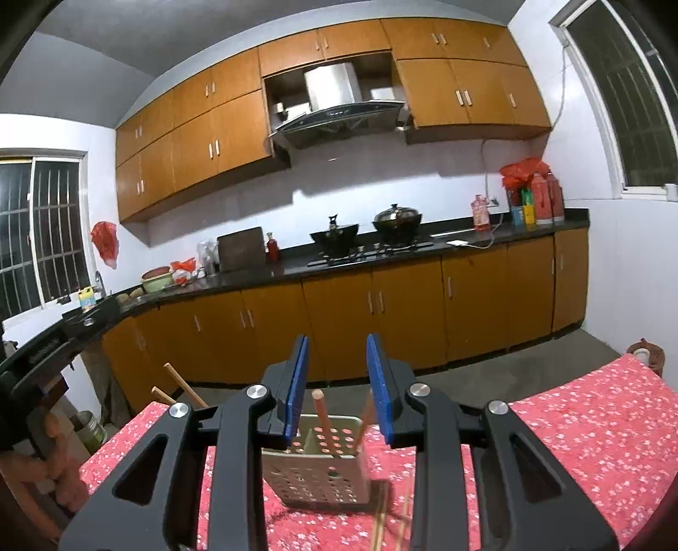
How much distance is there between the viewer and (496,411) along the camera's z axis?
0.062 metres

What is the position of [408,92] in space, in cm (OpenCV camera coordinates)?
(43.9, -115.2, 131.5)

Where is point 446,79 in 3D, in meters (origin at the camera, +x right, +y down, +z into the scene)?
(0.712, -1.288, 1.252)

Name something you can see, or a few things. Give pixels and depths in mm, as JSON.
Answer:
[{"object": "counter", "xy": [382, 254], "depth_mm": 1407}]

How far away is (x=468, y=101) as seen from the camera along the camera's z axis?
126.9 cm

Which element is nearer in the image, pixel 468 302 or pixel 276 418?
pixel 276 418

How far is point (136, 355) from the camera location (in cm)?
128.2

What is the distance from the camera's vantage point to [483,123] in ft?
4.246

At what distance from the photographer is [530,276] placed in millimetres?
1257

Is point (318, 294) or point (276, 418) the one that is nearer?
point (276, 418)

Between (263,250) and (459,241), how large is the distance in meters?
1.397

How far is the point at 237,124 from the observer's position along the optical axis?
146.5 centimetres

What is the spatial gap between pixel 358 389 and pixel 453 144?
186.7cm

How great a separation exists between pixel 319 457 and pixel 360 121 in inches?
67.83

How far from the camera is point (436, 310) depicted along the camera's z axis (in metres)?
1.372

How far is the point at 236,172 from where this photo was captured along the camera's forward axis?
1.638 metres

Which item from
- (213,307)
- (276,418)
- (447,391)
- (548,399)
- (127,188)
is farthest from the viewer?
(127,188)

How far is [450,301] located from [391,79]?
1697mm
